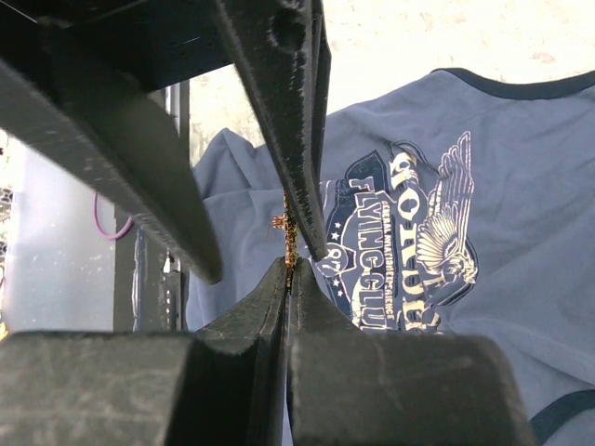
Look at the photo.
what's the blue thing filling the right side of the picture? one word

Shirt

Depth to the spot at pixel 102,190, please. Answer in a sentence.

I'd say 102 mm.

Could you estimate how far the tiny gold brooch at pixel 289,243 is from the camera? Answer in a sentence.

It's roughly 132 mm from the lens.

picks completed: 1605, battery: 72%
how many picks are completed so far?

1605 picks

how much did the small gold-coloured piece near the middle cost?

Can't tell its price from a photo.

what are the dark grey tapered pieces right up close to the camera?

They're the gripper's fingers.

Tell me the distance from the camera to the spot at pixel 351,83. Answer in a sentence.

The depth is 414 mm.

